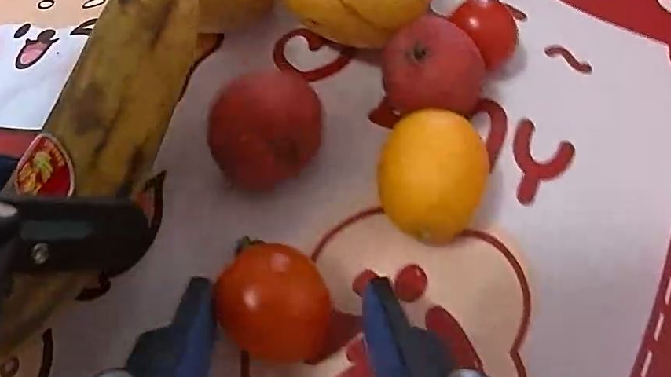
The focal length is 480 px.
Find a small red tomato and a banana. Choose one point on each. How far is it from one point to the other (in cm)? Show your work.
Small red tomato: pixel (273, 302), depth: about 10.9 cm
Banana: pixel (130, 89), depth: about 12.1 cm
Gap in the image plane: about 6.5 cm
Depth gap = 12.1 - 10.9 = 1.2 cm
Straight-line distance = sqrt(gap in the image plane^2 + depth gap^2) = sqrt(6.5^2 + 1.2^2) = 6.6 cm
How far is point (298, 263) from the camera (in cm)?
11.6
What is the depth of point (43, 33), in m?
0.202
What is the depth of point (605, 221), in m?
0.131
